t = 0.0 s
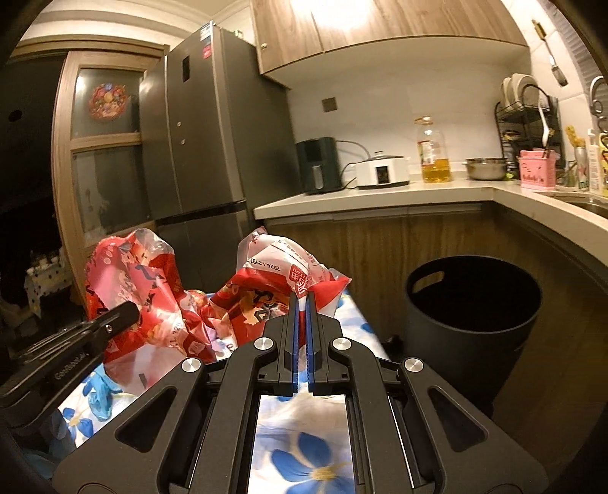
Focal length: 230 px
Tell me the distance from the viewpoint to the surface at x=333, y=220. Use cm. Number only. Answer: 90.4
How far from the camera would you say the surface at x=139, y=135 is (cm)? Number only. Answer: 109.3
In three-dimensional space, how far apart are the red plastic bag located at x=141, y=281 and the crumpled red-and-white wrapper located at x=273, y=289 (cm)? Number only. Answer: 11.5
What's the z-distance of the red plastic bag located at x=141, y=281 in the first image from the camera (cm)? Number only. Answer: 15.4
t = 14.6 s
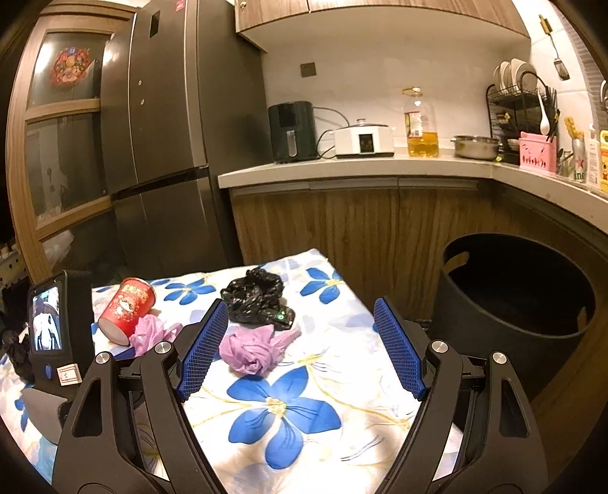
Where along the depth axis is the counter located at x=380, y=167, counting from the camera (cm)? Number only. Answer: 66.0
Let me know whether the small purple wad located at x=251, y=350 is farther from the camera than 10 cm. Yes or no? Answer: Yes.
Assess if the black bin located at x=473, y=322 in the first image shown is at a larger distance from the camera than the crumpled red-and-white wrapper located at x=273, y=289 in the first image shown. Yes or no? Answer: Yes.
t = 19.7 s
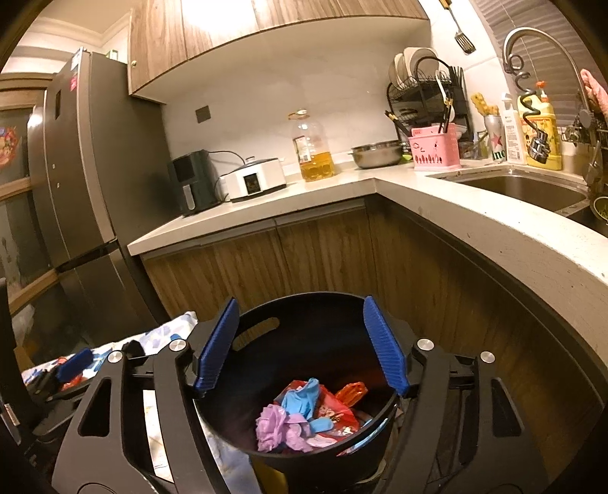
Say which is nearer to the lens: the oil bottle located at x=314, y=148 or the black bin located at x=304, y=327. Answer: black bin
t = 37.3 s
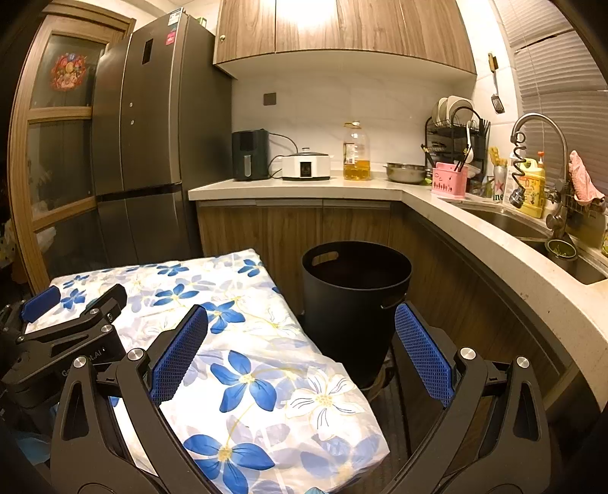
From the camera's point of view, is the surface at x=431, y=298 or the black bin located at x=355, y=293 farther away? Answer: surface at x=431, y=298
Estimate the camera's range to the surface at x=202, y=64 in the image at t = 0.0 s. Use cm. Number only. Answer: 75.6
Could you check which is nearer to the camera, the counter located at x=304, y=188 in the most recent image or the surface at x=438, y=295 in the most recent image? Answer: surface at x=438, y=295 in the most recent image
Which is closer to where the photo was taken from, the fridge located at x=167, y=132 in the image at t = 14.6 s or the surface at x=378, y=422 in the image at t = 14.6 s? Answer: surface at x=378, y=422 in the image at t = 14.6 s
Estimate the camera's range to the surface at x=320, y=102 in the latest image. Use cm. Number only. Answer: 130.6
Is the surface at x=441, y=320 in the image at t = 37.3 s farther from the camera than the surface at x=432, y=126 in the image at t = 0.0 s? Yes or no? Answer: No.
